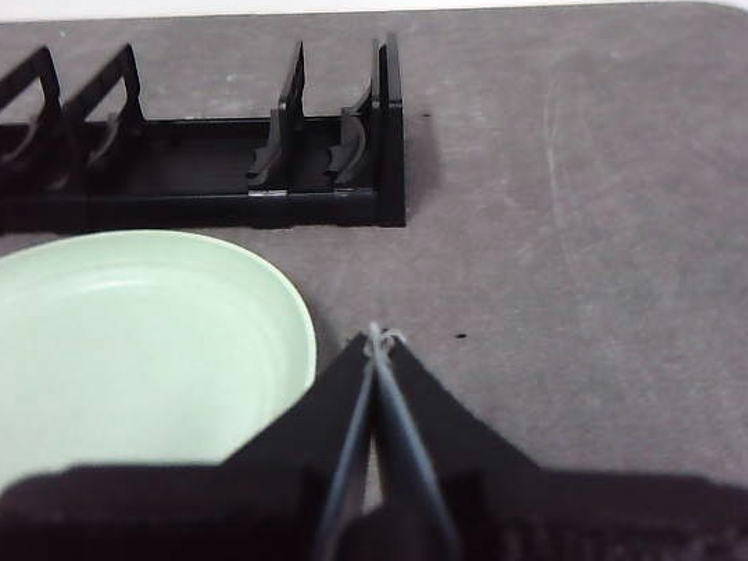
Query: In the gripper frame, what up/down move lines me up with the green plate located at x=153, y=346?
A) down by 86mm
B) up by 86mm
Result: A
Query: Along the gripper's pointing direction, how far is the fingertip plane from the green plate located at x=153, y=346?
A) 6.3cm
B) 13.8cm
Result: B
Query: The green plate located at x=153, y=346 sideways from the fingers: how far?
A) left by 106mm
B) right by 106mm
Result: A
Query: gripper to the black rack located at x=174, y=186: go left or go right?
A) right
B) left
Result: B
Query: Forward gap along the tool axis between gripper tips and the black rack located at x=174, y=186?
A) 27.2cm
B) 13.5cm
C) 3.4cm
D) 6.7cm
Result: A
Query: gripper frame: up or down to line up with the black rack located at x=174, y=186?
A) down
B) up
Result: A
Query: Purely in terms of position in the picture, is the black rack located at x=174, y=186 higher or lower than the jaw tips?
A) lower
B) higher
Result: B
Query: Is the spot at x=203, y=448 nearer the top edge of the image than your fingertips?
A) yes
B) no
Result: B
